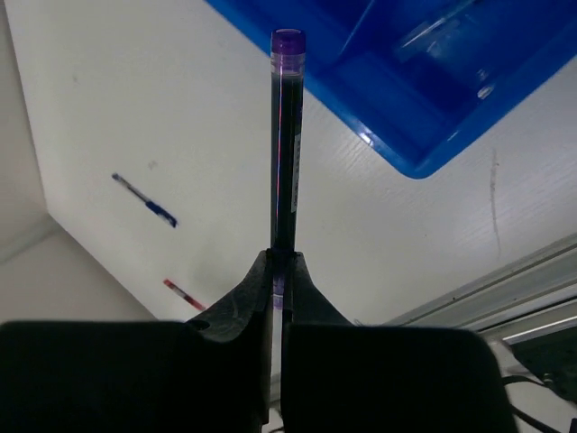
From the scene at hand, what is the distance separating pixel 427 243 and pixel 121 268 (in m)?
0.775

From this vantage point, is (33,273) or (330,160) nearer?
(330,160)

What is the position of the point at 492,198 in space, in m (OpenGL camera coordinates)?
(0.156, 0.012, -0.280)

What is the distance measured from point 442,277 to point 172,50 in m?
0.368

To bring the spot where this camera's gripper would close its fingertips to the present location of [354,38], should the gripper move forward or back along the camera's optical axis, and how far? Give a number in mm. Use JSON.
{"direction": "forward", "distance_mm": 66}

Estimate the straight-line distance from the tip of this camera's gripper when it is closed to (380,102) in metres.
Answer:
0.135

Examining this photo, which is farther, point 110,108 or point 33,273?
point 33,273

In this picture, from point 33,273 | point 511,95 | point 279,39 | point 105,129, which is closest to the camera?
point 279,39

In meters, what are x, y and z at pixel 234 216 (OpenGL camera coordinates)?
(-0.084, -0.004, -0.484)

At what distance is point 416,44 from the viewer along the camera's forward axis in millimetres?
244

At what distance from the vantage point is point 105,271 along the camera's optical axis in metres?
0.984

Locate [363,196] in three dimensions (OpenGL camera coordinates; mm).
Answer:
(66, 17, -347)

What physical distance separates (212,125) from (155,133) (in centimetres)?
11.8

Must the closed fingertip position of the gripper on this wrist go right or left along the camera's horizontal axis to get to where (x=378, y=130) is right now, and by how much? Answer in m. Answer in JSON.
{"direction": "right", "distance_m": 0.055}

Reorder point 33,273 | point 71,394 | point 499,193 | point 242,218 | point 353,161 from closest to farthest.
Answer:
point 71,394 → point 499,193 → point 353,161 → point 242,218 → point 33,273

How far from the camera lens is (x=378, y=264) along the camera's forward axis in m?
0.387

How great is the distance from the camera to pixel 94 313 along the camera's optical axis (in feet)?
3.033

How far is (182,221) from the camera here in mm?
570

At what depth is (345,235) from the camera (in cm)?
39.0

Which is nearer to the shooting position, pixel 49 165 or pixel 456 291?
pixel 456 291

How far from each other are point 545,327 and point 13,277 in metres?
1.111

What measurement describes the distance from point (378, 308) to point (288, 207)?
0.341 metres

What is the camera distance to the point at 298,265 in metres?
0.123

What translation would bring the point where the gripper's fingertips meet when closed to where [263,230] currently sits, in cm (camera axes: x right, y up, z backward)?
(-3.7, -0.3, -31.6)

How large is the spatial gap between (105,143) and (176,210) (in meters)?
0.162

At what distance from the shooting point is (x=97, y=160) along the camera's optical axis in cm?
61.9

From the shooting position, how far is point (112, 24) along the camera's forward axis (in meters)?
0.409
